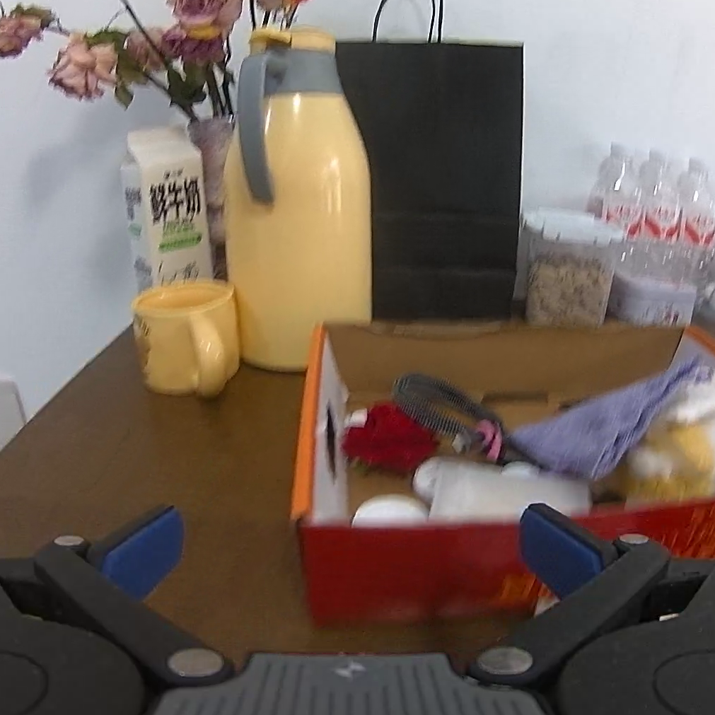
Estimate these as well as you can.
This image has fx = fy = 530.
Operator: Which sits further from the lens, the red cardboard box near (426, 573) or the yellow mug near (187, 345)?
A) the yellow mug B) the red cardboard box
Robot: A) the yellow mug
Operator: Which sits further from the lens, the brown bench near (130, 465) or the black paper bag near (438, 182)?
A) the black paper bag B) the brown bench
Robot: A) the black paper bag
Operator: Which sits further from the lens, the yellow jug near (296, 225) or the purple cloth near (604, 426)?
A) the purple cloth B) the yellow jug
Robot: B) the yellow jug
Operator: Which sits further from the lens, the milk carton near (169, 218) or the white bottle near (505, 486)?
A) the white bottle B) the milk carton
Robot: B) the milk carton
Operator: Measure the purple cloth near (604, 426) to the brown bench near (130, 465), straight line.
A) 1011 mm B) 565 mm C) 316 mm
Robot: C) 316 mm
